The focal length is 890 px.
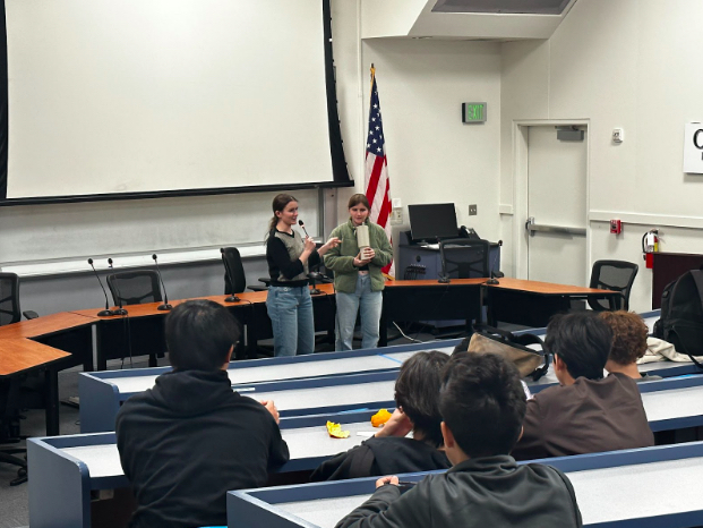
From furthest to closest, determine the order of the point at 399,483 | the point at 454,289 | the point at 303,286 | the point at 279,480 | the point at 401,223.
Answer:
the point at 401,223 → the point at 454,289 → the point at 303,286 → the point at 279,480 → the point at 399,483

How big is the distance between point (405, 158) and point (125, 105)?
3010mm

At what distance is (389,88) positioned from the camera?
362 inches

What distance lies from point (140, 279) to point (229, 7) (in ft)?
8.98

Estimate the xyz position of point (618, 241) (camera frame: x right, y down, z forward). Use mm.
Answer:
(2589, -214, 8666)

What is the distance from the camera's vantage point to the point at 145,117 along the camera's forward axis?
788 centimetres

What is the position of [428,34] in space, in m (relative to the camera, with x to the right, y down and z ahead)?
(0.76, -2.26, 8.83)

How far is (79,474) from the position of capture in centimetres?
281

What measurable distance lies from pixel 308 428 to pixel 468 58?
278 inches

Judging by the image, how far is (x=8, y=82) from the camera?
7.17 meters

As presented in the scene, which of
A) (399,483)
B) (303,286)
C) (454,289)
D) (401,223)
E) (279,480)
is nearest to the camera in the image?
(399,483)

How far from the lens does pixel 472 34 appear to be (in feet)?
29.6

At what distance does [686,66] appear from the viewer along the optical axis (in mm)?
7869

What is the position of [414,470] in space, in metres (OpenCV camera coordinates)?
(0.18, 0.58, 2.51)

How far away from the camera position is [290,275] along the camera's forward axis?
613 cm

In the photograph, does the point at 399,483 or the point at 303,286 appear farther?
the point at 303,286

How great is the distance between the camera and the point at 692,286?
477cm

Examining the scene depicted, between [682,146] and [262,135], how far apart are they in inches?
151

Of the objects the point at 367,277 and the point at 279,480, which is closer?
the point at 279,480

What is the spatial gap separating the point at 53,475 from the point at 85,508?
24 cm

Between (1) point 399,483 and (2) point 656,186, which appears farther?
(2) point 656,186

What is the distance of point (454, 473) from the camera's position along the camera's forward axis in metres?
1.74

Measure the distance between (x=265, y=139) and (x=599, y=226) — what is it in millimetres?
3396
